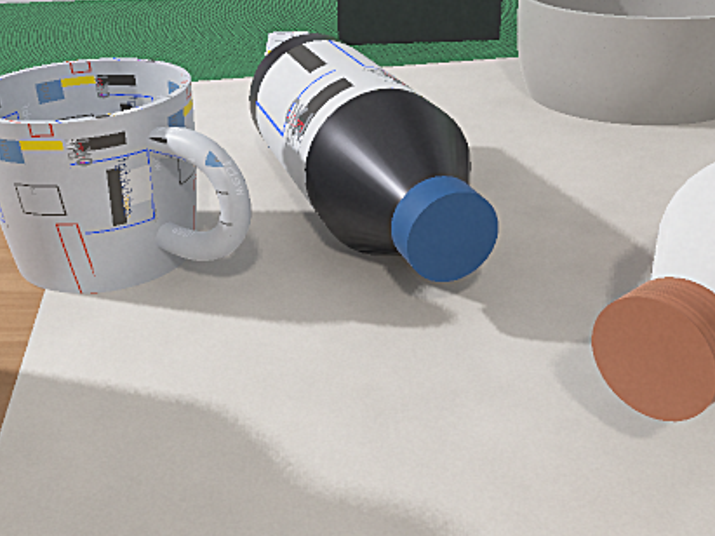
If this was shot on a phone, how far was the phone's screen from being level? 61°
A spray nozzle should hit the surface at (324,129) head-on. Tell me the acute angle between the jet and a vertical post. 50°
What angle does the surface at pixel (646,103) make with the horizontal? 73°
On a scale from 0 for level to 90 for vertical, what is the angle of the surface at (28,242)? 84°
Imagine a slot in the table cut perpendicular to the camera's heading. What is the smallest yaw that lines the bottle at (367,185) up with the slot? 71°
